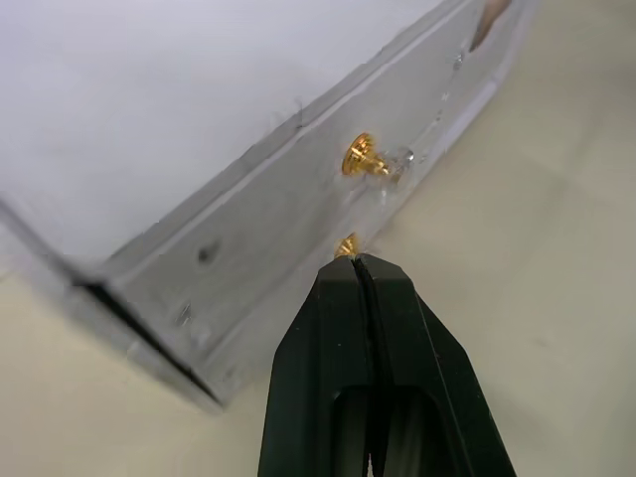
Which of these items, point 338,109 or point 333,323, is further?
point 338,109

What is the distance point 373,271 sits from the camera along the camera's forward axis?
0.260 ft

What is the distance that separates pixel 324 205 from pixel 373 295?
44 millimetres

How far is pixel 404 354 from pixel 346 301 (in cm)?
1.4

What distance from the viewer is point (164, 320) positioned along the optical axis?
8.3 cm

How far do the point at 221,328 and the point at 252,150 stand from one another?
49 mm

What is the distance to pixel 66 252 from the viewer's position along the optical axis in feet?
0.224

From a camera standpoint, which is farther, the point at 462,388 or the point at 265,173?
the point at 265,173

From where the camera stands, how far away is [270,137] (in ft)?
0.273

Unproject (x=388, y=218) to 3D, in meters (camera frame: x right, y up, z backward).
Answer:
(0.037, 0.010, -0.208)

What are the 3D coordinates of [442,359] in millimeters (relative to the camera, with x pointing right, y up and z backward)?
(20, -19, -62)

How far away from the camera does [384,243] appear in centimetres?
21.1

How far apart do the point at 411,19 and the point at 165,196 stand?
0.085 metres

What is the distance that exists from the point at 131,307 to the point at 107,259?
1.1cm

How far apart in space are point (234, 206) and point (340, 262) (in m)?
0.026

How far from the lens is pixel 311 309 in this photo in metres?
0.071

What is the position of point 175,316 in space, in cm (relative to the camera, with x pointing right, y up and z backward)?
(-3.1, -1.7, -8.5)

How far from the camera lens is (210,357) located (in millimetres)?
107

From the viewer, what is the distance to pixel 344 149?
0.342 ft

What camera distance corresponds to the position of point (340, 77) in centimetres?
9.4
